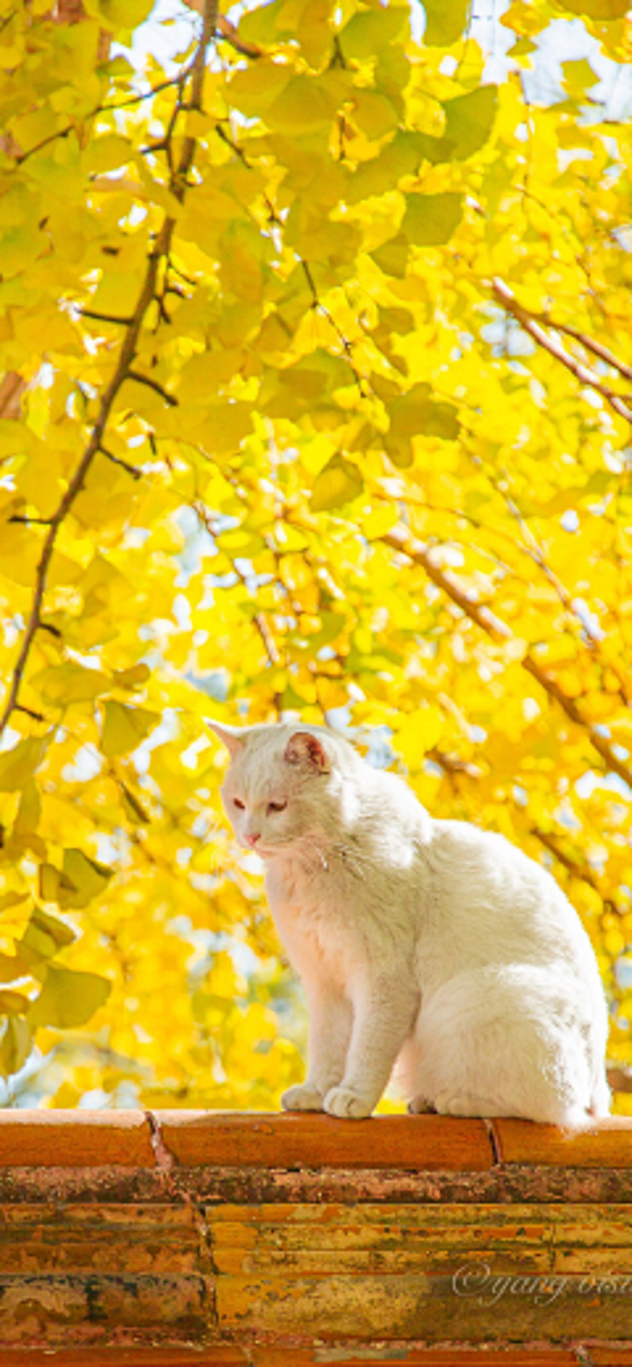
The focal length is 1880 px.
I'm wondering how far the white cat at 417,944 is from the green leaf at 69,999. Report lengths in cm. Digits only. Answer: 34
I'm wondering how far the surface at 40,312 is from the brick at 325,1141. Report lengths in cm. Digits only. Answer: 69
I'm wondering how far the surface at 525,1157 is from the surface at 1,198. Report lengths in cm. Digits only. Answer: 84
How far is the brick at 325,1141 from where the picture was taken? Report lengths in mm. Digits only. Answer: 1451
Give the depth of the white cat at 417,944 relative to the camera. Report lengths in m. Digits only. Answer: 1.64
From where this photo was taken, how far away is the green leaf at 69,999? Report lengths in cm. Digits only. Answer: 144
